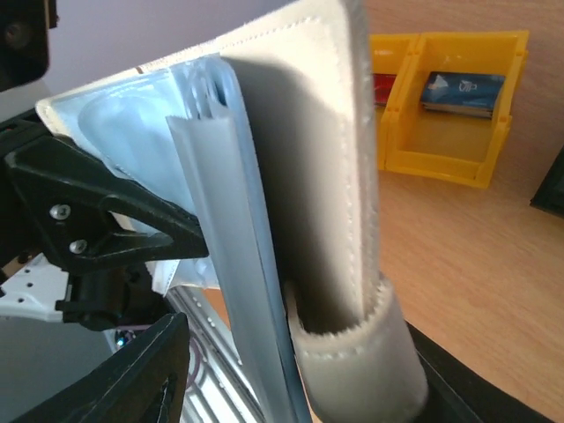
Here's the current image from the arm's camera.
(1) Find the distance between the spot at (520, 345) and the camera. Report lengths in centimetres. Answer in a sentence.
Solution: I'd estimate 34.3 centimeters.
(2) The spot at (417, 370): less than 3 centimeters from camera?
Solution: Nope
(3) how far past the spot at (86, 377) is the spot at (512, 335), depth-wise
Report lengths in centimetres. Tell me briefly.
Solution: Around 28.9 centimeters deeper.
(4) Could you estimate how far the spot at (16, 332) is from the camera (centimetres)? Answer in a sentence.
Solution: The spot at (16, 332) sits about 65.0 centimeters away.
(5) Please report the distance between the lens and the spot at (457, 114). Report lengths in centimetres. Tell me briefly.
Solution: Maybe 46.2 centimeters.
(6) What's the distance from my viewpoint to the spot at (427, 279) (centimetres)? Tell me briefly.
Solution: Looks like 40.1 centimeters.
